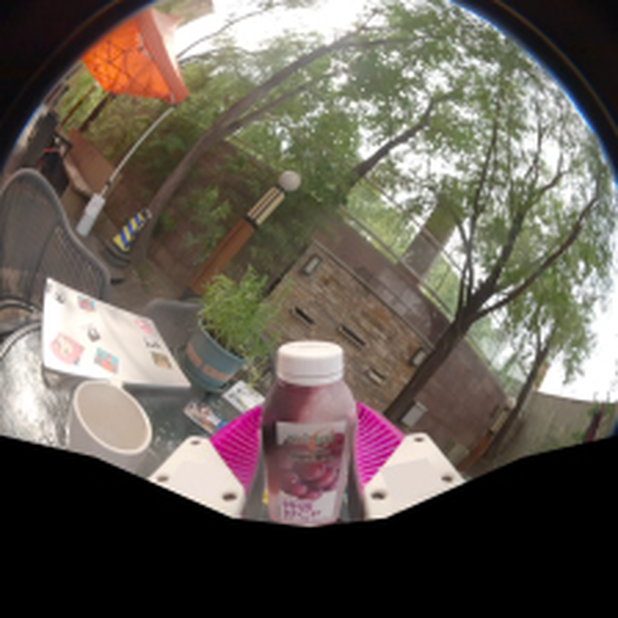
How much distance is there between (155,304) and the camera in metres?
0.709

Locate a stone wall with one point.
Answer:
(373,304)

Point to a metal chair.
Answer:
(42, 222)

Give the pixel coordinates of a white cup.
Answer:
(111, 420)

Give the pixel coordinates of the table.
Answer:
(42,387)

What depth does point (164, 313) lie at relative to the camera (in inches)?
27.76

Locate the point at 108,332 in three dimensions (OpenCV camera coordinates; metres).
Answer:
(-0.368, 0.045, 0.319)

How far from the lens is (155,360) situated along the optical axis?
0.405 meters

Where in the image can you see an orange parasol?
[133, 56]

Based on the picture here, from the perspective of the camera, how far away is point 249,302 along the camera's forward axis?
521 mm

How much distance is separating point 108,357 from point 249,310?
317mm

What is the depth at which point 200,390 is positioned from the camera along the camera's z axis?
1.582 feet

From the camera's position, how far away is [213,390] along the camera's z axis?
1.705 feet

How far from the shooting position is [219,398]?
521 mm

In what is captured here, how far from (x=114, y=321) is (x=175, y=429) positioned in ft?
0.811

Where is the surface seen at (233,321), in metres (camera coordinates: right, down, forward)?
(-0.167, 0.030, 0.502)

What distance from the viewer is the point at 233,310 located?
0.504 metres

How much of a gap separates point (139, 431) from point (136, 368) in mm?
209

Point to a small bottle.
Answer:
[307,442]
